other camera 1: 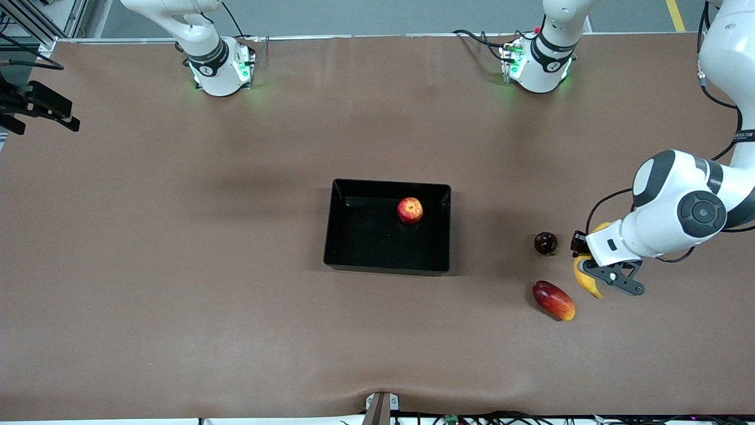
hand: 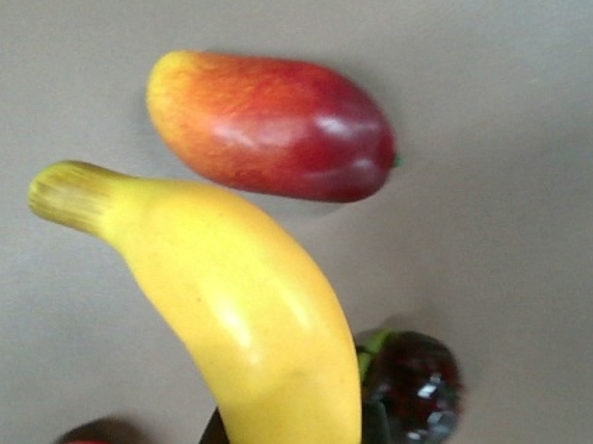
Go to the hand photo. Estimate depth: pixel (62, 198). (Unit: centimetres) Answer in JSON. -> {"value_cm": 14.1}
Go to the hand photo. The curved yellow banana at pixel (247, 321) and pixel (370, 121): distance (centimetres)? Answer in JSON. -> {"value_cm": 15.0}
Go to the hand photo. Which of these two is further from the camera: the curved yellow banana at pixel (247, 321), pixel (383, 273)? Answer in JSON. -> {"value": "pixel (383, 273)"}
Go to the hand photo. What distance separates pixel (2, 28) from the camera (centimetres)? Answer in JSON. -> {"value_cm": 29.5}
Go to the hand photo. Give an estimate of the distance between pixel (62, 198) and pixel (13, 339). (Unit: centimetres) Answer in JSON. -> {"value_cm": 22.0}
